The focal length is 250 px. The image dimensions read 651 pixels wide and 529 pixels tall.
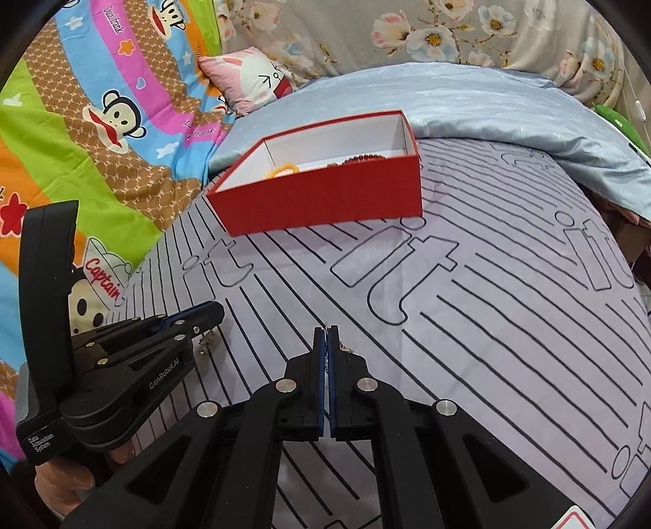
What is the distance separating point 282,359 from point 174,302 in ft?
0.535

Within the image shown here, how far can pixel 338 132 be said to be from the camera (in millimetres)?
344

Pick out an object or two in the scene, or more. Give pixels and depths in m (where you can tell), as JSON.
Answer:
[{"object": "dark red bead bracelet", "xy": [364, 158]}, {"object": "red box", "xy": [326, 200], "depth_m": 0.237}, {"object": "yellow bead bracelet", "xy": [285, 168]}]

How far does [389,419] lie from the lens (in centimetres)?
6.0

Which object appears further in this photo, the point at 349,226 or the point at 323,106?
the point at 323,106

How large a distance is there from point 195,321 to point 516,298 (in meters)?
0.232

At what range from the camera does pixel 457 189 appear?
0.243m

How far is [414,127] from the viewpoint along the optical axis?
339 millimetres

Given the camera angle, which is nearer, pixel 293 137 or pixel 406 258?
pixel 406 258

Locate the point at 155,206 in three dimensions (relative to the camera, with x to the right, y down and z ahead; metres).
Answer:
(-0.377, -0.149, 0.447)

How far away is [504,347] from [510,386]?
2.7 centimetres

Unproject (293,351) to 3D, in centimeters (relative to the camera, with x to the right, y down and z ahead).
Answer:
(-2.5, 5.7, 17.8)

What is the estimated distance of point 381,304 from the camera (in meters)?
0.182

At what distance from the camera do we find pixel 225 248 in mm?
291

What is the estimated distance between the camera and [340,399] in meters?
0.074

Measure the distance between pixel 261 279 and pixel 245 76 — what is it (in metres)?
0.960

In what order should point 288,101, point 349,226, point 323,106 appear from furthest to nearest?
1. point 288,101
2. point 323,106
3. point 349,226

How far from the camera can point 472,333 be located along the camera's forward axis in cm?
14.5
